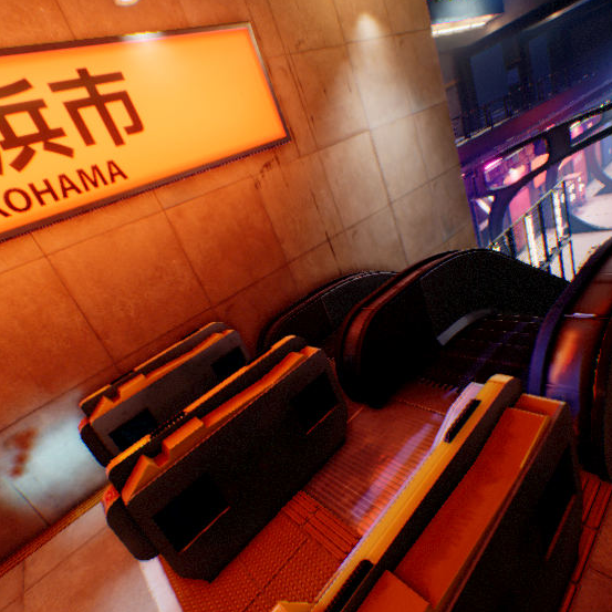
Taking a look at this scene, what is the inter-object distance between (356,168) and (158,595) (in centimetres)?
685

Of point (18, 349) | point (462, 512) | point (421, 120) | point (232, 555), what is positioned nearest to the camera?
point (462, 512)

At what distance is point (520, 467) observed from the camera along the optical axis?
157cm

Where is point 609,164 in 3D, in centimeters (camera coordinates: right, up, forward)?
(2563, 1195, 3083)

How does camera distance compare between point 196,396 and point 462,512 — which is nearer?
point 462,512

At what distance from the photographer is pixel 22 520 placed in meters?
3.92

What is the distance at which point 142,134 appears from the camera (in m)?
4.38

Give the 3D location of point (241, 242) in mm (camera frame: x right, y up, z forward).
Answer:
(-1003, 971, 5490)

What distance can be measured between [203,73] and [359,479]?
531cm

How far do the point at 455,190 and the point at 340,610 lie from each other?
31.4 ft

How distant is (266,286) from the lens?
5792mm

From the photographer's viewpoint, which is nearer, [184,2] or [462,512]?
[462,512]

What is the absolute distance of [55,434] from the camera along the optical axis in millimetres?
4092

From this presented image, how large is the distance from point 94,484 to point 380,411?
145 inches

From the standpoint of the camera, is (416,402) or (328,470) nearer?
(328,470)

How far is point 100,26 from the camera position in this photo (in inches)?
167

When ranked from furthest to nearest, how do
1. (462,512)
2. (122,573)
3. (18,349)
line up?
1. (18,349)
2. (122,573)
3. (462,512)

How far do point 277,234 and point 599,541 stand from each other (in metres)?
5.09

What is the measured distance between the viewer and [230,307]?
5.42 metres

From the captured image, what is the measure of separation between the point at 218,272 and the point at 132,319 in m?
1.37

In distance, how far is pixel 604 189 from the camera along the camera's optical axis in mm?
24670

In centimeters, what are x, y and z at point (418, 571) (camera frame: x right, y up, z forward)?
(42, -99, 130)

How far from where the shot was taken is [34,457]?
3.98 meters
